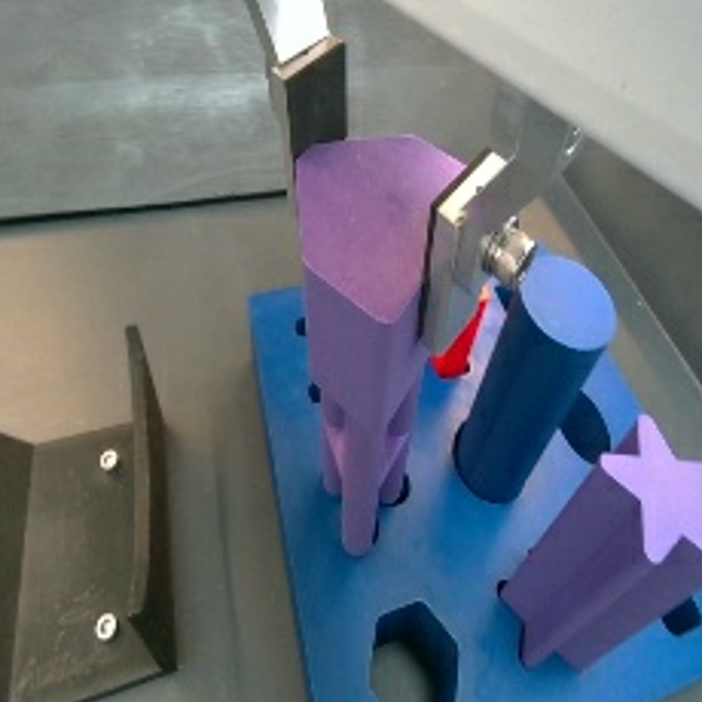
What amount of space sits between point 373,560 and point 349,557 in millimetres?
12

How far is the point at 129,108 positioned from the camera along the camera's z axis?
15.77 inches

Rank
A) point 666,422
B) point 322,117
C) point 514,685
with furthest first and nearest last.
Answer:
point 666,422, point 514,685, point 322,117

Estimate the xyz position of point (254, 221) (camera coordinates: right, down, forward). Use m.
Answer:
(-0.085, -0.086, 0.422)

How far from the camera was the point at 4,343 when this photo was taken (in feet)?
1.100

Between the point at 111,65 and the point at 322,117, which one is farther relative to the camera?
the point at 111,65

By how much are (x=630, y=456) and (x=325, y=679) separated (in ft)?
0.470

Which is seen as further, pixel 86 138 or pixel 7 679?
pixel 86 138

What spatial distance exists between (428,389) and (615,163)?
0.987 ft

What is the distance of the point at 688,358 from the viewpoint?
390 mm

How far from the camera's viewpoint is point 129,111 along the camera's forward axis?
40.1 cm

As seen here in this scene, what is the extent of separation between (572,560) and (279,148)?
1.157ft

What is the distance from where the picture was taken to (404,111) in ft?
1.509

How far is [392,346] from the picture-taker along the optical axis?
12.0 cm

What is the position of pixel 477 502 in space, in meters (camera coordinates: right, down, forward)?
(0.069, 0.062, 0.258)

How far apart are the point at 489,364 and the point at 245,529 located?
6.46 inches

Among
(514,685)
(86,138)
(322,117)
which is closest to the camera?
(322,117)

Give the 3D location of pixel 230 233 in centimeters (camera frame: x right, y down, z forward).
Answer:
(-10.4, -7.6, 41.2)

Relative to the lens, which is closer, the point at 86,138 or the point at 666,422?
the point at 666,422

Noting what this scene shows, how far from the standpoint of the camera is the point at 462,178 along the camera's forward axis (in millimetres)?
108

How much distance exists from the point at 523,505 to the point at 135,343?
22.3 centimetres

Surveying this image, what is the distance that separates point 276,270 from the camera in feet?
1.302

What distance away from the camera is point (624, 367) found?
382 mm
